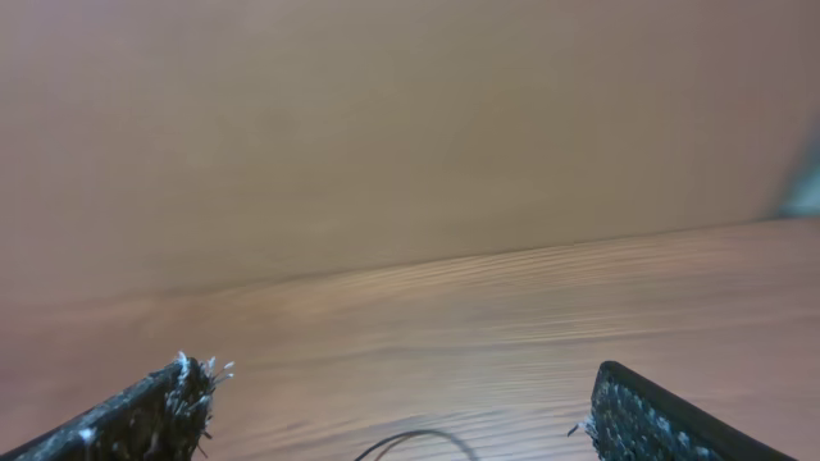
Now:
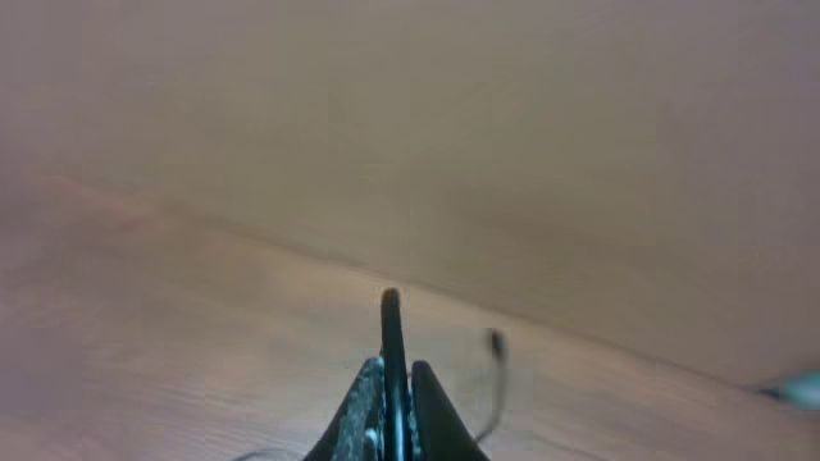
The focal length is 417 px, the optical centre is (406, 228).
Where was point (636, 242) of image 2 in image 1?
[591, 121]
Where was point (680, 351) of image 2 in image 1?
[685, 211]
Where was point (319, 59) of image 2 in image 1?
[247, 80]
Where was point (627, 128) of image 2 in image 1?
[529, 17]
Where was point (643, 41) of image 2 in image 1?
out of view
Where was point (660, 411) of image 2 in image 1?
[692, 272]
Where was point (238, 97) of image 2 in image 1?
[194, 150]
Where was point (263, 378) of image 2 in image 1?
[315, 396]
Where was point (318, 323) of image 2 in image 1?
[347, 329]
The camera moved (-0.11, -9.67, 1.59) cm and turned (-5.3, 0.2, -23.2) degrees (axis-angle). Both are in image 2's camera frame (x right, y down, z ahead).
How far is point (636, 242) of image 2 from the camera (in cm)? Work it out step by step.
In image 1: (591, 121)
Lens distortion: small
Without the rotation = (591, 121) rotated by (5.3, -0.2, 23.2) degrees = (628, 164)
Parallax in y = 164 - 242 = -78 px
Pixels from centre = 164 - 228 = -64 px
Depth = (focal length * move down - pixels from centre * move ahead) / parallax = (417 * (-9.67) - (-64) * 1.59) / (-78) = (-4032.39 - (-101.76)) / (-78) = -3930.63 / (-78) = 50.4 cm
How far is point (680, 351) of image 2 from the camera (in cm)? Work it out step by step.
In image 1: (685, 211)
Lens distortion: small
Without the rotation = (685, 211) rotated by (5.3, -0.2, 23.2) degrees = (674, 284)
Parallax in y = 284 - 351 = -67 px
Pixels from centre = 284 - 228 = 56 px
Depth = (focal length * move down - pixels from centre * move ahead) / parallax = (417 * (-9.67) - 56 * 1.59) / (-67) = (-4032.39 - 89.04) / (-67) = -4121.43 / (-67) = 61.5 cm
